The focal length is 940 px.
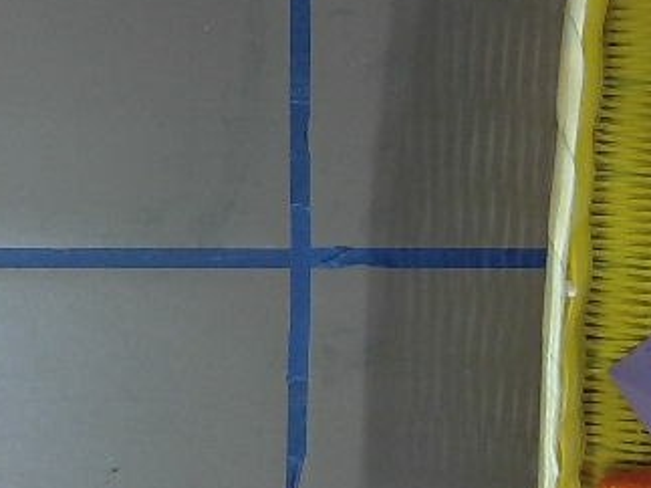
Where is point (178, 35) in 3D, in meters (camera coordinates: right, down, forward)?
(-0.070, -0.100, 0.443)

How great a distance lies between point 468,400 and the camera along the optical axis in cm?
47.9

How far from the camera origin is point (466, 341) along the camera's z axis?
47.5cm

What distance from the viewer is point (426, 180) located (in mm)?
462

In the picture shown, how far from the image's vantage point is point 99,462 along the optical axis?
1.536ft

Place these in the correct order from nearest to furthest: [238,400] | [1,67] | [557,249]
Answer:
1. [557,249]
2. [1,67]
3. [238,400]

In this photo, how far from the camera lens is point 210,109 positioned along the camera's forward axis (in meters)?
0.449

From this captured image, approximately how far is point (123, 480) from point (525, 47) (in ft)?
0.957

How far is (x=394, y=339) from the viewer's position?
1.546 feet

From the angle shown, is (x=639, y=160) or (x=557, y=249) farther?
(x=639, y=160)

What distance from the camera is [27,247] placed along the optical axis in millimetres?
451

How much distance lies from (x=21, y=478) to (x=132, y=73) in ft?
0.697

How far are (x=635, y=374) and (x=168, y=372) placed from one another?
22.2 centimetres

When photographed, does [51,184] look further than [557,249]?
Yes

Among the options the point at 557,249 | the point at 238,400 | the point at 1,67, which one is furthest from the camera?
the point at 238,400

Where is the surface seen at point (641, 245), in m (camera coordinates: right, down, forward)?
(0.152, 0.000, 0.468)

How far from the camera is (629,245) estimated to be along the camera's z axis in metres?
0.466

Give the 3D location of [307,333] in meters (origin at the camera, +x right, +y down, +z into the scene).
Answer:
(-0.009, 0.045, 0.468)

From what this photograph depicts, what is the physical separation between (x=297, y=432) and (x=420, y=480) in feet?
0.221

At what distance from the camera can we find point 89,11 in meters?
0.438

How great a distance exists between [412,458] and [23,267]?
217 millimetres

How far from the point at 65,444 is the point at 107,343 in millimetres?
57

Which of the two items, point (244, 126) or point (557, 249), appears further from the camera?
point (244, 126)
